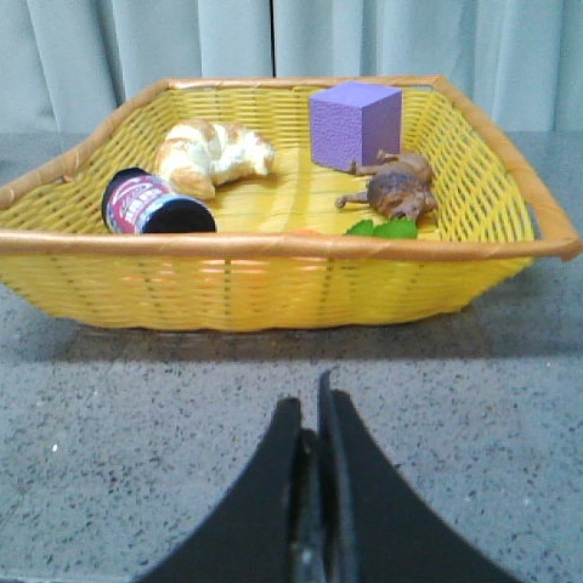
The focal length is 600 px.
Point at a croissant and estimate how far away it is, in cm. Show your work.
Location: (203, 154)
Edges: (157, 154), (271, 166)
Apparent size = √((271 − 157)² + (166 − 154)²) = 115 px
True size ≈ 9.2 cm
Distance from the camera = focal length × true size / apparent size = 600 × 9.2 / 115 = 48.0 cm
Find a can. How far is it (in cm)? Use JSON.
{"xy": [141, 203], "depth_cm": 35.0}
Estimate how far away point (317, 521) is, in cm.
10.0
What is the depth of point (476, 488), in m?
0.215
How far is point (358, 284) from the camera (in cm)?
27.4
